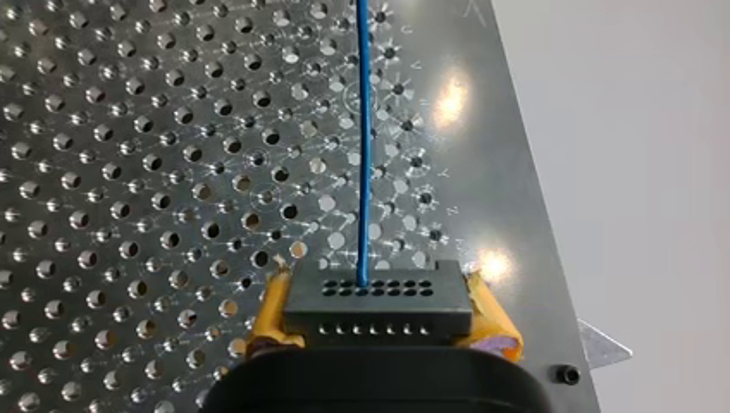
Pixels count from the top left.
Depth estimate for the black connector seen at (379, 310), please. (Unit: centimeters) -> It's roughly 10.9 centimeters from the lens.
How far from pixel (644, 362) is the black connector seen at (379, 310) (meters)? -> 0.244 meters
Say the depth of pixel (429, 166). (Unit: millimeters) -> Somewhere near 272 millimeters.
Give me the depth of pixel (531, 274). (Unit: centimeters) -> Its depth is about 27.2 centimeters.
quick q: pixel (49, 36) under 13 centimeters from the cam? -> no
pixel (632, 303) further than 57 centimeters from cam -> no
